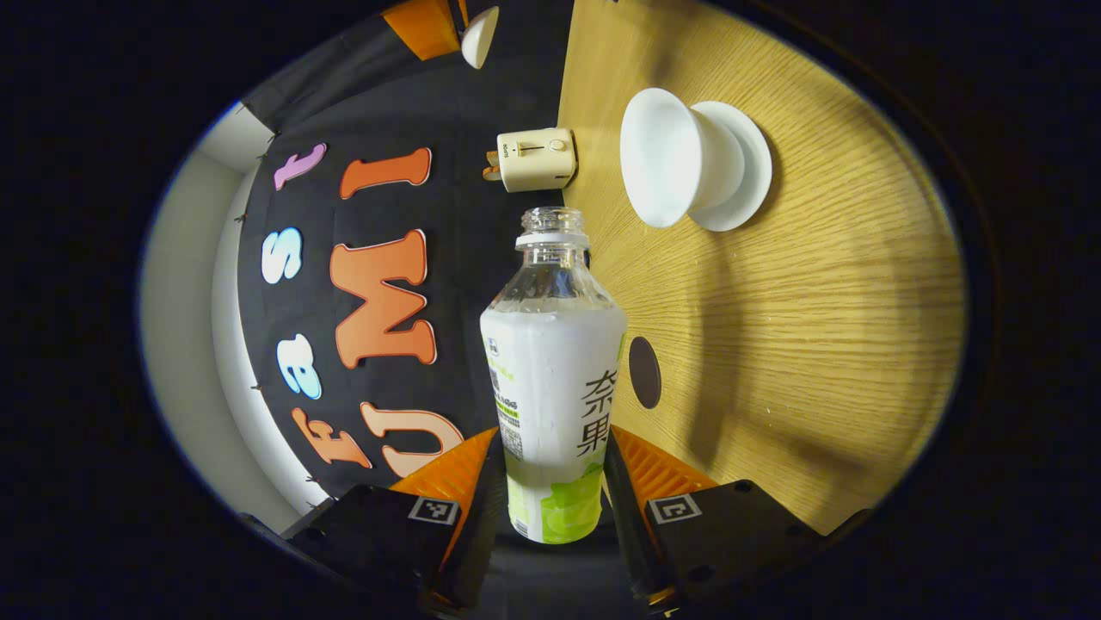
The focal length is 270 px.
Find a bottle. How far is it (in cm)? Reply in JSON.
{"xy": [552, 319], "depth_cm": 8.4}
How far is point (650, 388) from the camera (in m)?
0.292
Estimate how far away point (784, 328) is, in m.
0.109
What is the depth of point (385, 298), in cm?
61.3
